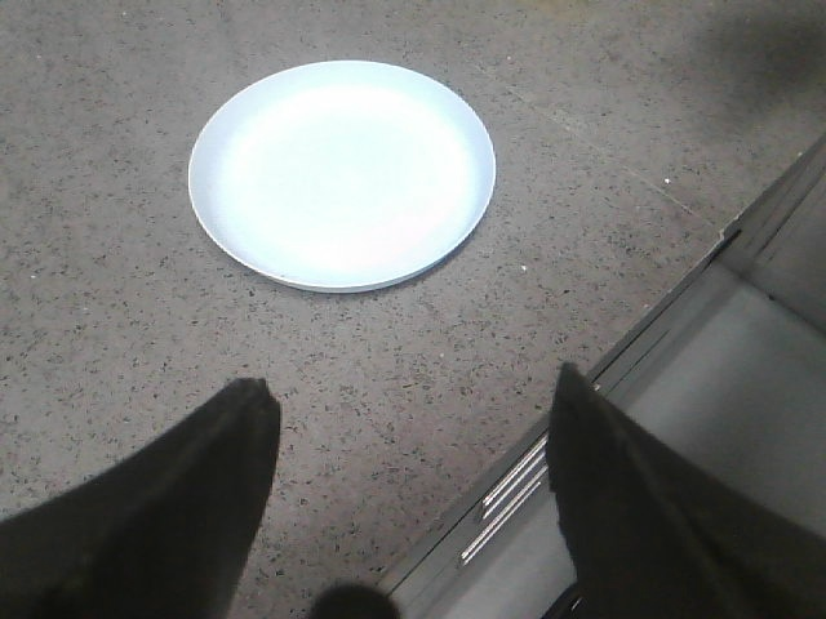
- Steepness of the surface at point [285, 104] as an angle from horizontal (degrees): 30
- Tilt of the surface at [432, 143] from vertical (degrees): 79
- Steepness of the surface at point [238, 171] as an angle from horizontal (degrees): 15
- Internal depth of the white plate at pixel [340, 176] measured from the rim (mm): 16
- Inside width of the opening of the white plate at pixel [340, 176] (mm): 172
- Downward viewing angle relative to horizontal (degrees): 59
